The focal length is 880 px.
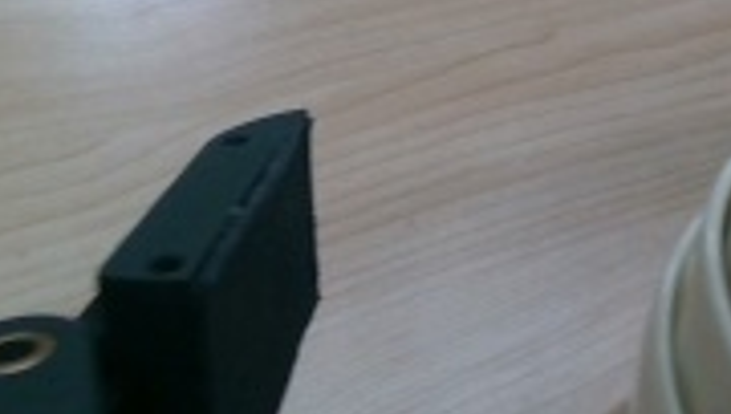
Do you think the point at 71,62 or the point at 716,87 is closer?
the point at 71,62

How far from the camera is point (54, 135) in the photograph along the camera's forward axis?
0.260m

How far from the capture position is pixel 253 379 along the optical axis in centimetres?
8.5

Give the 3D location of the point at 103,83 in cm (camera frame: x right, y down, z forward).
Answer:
(-7.7, -3.8, 27.4)

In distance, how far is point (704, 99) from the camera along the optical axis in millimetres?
307

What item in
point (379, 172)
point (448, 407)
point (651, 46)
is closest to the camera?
point (448, 407)

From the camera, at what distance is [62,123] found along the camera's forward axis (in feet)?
0.863

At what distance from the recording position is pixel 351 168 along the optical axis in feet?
0.877

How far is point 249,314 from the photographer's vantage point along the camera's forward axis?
3.27 inches

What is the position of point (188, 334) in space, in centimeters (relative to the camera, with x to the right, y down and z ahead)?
(-1.4, 1.0, 7.3)

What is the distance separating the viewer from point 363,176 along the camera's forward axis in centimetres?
26.6

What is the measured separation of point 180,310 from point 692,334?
0.113 m

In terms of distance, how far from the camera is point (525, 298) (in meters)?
0.248

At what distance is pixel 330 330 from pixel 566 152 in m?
0.101

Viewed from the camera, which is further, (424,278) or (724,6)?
(724,6)

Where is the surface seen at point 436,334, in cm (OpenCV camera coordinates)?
(2.0, 3.4, 23.8)

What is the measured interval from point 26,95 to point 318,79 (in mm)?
85

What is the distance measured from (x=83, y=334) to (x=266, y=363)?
0.020m

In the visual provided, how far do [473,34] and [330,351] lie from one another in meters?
0.134

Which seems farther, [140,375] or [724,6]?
[724,6]

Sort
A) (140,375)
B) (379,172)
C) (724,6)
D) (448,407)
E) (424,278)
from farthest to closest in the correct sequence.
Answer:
(724,6)
(379,172)
(424,278)
(448,407)
(140,375)

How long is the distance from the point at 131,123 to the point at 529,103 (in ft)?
0.413

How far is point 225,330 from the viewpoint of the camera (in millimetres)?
77
